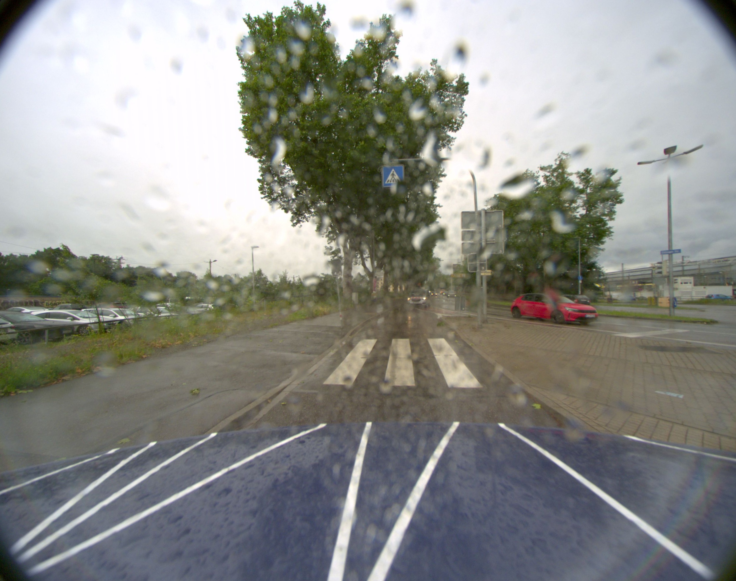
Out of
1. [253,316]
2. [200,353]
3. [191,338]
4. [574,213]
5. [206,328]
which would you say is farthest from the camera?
[574,213]

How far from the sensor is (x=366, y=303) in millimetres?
26264

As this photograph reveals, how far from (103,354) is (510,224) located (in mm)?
40907

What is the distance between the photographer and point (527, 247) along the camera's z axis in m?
43.2

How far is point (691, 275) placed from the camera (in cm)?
6130

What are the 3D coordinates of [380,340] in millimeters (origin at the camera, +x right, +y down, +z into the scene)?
(353, 1486, 8255)

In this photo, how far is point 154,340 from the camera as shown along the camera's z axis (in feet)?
26.6

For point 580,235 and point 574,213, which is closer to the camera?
point 580,235

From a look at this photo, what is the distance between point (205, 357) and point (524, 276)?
2161 inches

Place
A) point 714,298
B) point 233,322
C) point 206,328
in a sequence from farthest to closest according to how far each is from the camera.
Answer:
point 714,298 > point 233,322 > point 206,328

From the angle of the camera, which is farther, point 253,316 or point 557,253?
point 557,253

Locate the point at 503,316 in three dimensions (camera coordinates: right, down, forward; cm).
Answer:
(774, 133, 1497)

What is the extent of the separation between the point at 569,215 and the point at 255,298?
4279cm

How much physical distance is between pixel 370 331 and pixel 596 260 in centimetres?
4452

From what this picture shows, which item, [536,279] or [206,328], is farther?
[536,279]

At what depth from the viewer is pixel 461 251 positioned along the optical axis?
35.2ft

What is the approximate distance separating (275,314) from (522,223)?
34.3 m

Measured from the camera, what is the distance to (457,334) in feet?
27.7

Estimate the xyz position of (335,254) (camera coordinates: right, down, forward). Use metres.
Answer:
(-3.17, -3.65, 23.95)

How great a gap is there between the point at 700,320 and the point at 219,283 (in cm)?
3231

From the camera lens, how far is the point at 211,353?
6574mm

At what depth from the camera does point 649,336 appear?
8.36 meters

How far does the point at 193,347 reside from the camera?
7449 millimetres
